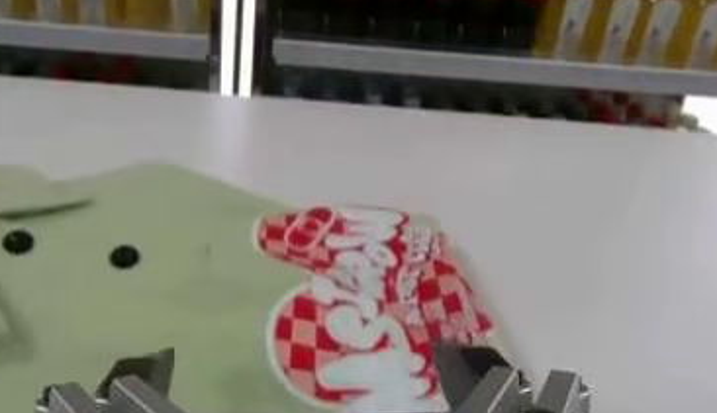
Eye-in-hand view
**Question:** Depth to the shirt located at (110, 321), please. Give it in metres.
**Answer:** 0.255 metres

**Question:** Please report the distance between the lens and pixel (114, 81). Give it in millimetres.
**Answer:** 1161 millimetres

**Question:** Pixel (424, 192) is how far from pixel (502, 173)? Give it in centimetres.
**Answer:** 8.1 centimetres

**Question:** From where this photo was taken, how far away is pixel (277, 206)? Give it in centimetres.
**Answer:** 36.3 centimetres

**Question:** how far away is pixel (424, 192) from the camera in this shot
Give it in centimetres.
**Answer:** 46.5 centimetres

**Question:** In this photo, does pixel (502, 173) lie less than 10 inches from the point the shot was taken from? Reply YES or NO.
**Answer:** NO

